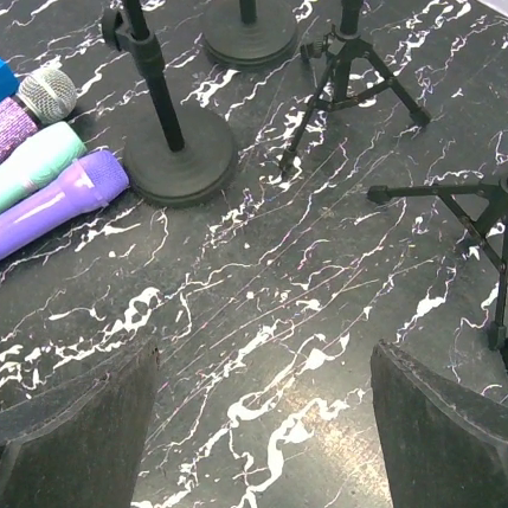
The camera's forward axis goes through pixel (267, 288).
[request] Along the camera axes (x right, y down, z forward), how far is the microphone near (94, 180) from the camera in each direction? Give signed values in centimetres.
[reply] -15.6, -9.8, 41.8
